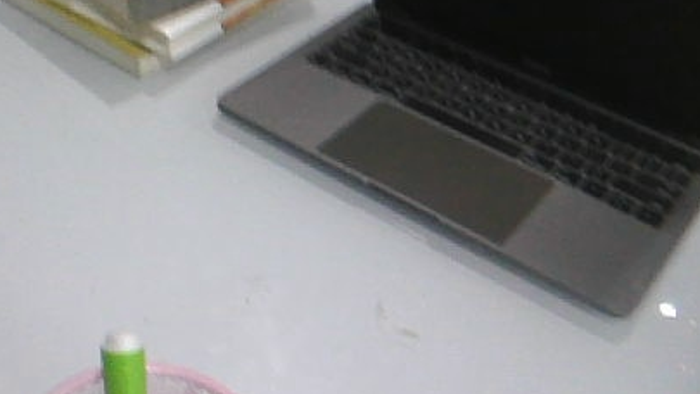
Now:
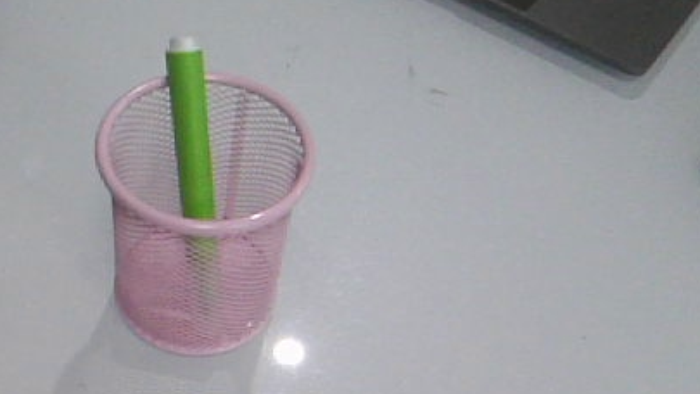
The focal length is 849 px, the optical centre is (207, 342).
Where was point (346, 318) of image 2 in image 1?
out of view
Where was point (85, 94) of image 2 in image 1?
[22, 330]
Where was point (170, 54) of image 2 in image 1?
[107, 353]
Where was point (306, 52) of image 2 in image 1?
[269, 284]
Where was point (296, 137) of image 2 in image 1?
out of view
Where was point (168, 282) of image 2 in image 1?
out of view
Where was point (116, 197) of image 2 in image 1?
out of view
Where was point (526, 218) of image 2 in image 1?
out of view
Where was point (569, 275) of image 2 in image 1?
out of view
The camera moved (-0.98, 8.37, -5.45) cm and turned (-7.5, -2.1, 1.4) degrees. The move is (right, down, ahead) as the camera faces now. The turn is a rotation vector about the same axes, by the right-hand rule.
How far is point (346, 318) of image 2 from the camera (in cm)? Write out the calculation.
Same point in image 1: out of view, so can't triangulate
Depth by eye ≈ 42.8 cm
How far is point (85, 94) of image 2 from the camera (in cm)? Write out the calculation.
Same point in image 1: (22, 330)
Lens distortion: small
Corrected for the turn = (22, 330) rotated by (7.5, 2.1, -1.4) degrees = (51, 223)
Shift in y = 223 − 94 = 129 px
Pixels from centre = 223 − 342 = -119 px
Depth = (focal length × move down − pixels from centre × move ahead) ÷ shift = (849 × 8.37 − (-119) × (-5.45)) ÷ 129 = (7106.13 − 648.55) ÷ 129 = 6457.58 ÷ 129 = 50.1 cm
